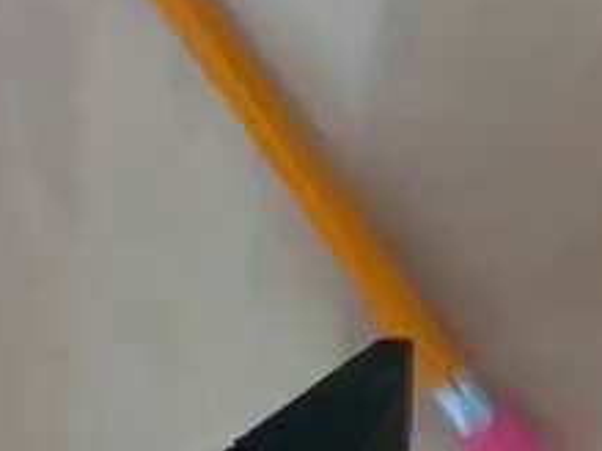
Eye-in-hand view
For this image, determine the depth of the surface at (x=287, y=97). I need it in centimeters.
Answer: Depth: 14.6 cm.
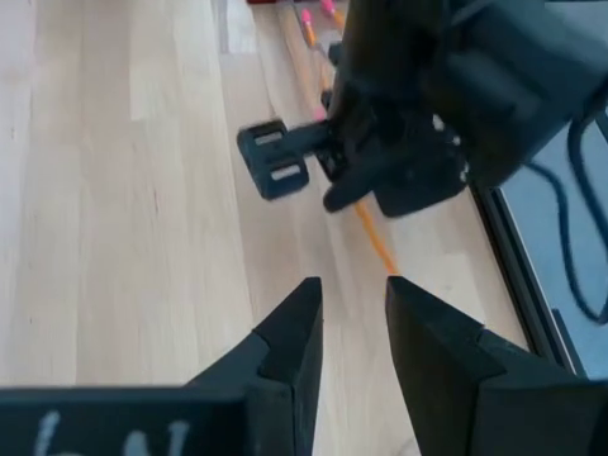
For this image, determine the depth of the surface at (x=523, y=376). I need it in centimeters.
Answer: Depth: 5.8 cm.
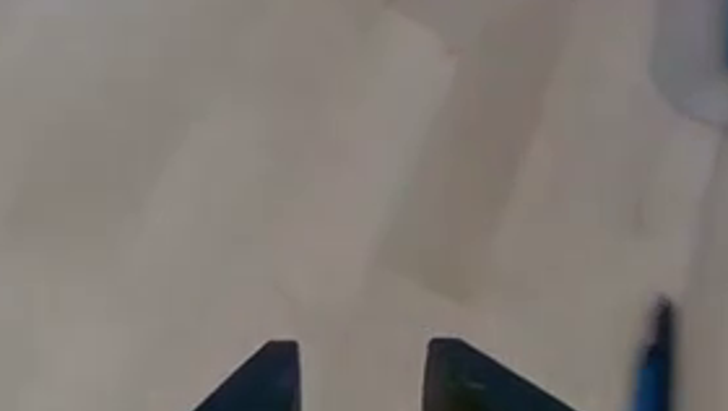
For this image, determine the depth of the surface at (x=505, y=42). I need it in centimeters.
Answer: Depth: 44.3 cm.
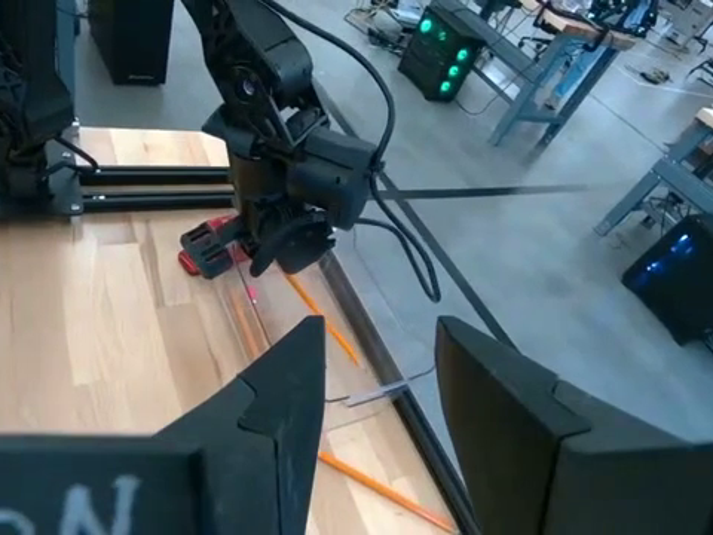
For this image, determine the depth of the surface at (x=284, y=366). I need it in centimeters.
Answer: Depth: 8.1 cm.
